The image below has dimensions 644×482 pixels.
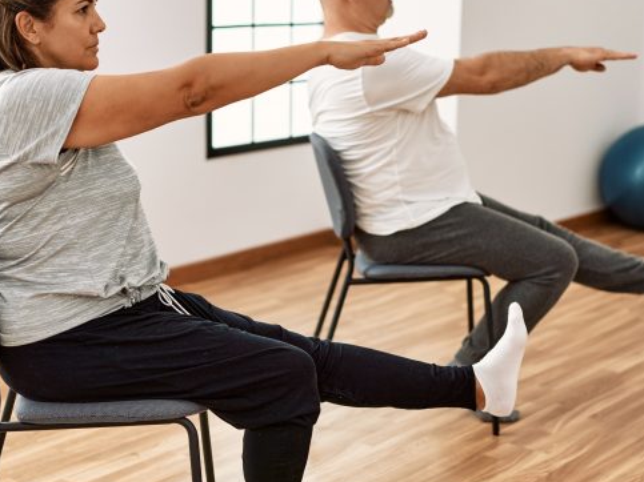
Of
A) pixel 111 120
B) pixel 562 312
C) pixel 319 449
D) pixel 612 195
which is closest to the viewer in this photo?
pixel 111 120

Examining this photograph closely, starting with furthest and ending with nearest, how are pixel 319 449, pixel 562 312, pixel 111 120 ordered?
1. pixel 562 312
2. pixel 319 449
3. pixel 111 120

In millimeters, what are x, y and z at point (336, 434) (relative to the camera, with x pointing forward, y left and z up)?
(3281, -37, -494)

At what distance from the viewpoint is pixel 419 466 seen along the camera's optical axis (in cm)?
307

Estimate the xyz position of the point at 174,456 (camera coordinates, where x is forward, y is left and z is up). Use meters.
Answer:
(3.12, 0.36, -0.52)

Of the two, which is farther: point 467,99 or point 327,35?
point 467,99

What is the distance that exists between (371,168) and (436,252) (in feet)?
0.89

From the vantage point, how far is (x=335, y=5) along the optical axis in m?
3.20

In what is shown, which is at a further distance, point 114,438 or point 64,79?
point 114,438

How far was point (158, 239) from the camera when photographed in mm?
4584

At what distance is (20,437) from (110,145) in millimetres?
1255

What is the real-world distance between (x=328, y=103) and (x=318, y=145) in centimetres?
12

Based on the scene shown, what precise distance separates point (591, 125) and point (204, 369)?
13.3ft

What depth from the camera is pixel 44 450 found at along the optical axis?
3.13m

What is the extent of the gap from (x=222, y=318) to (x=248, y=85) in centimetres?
53

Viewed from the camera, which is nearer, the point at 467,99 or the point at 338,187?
the point at 338,187

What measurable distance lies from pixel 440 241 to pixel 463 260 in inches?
3.1

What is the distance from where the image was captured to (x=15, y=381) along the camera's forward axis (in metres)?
2.22

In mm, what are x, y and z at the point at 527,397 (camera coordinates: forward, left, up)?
(3604, -575, -439)

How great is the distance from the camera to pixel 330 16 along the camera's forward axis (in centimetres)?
322

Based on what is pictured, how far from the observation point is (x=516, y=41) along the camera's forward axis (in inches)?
211

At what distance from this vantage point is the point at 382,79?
3.12m

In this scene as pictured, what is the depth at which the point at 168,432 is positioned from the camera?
3277 millimetres
